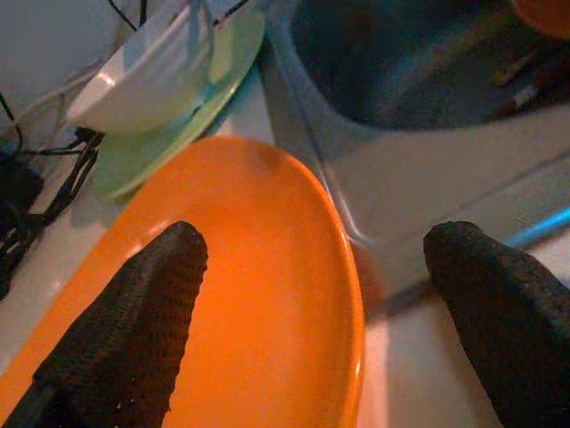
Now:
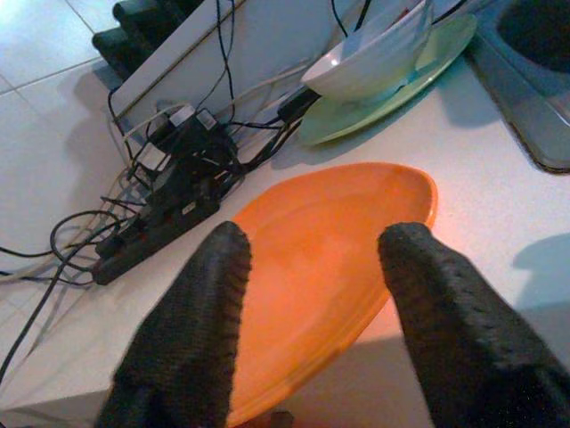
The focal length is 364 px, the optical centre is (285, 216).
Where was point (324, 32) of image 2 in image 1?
[108, 25]
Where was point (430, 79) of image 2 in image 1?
[221, 104]
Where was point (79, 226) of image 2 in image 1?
out of view
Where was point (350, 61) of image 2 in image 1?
[111, 96]
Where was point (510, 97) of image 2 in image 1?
[297, 147]
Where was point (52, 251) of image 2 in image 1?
out of view
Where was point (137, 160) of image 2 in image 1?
out of view
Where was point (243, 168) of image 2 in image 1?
[38, 222]
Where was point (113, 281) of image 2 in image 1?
out of view
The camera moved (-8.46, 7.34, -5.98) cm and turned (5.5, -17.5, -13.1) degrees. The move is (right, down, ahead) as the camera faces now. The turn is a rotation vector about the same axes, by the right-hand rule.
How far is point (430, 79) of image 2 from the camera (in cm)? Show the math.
Same point in image 1: (221, 104)
Lens distortion: small
With the camera's turn undone = (221, 104) rotated by (-5.5, 17.5, 13.1) degrees = (355, 142)
Shift in x = 355 - 430 = -75 px
Pixels from centre = 355 - 285 = 70 px
Depth = (focal length × move right - pixels from centre × move ahead) / shift = (364 × (-8.46) - 70 × (-5.98)) / (-75) = (-3079.44 - (-418.6)) / (-75) = -2660.84 / (-75) = 35.5 cm
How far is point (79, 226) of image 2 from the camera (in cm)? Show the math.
Same point in image 1: out of view, so can't triangulate
Depth ≈ 66.4 cm
